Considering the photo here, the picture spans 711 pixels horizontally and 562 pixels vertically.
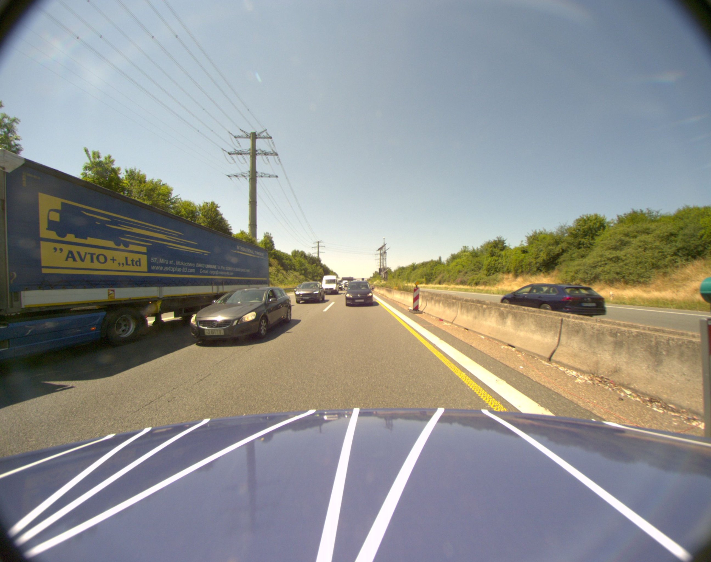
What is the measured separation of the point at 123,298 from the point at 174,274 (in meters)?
2.04

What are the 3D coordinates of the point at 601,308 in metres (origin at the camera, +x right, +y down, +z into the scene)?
(7.76, 0.78, 7.91)

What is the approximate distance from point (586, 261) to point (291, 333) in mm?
35238

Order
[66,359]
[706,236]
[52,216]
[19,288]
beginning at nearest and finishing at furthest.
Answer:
[19,288] < [52,216] < [66,359] < [706,236]

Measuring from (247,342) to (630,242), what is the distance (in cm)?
3674

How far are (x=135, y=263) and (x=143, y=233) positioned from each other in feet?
3.16

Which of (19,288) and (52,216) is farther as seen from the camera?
(52,216)

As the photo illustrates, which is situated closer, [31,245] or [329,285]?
[31,245]

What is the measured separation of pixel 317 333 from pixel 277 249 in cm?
7388

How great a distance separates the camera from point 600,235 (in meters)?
30.3

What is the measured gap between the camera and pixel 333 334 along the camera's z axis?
26.3 feet

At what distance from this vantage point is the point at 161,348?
22.1 ft

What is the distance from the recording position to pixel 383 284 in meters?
31.3

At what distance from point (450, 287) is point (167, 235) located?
180 feet

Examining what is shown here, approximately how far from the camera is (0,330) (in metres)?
4.56

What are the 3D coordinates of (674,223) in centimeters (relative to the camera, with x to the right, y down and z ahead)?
(3196, -609, 2514)

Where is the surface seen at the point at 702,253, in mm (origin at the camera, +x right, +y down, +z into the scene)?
(28310, -2432, 20481)

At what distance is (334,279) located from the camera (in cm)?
3301

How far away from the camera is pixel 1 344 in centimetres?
436

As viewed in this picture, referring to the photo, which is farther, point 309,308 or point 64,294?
point 309,308

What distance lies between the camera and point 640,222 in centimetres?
2644

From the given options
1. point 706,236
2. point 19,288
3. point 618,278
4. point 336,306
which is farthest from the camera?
point 618,278

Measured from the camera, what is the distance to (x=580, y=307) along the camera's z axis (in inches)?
338
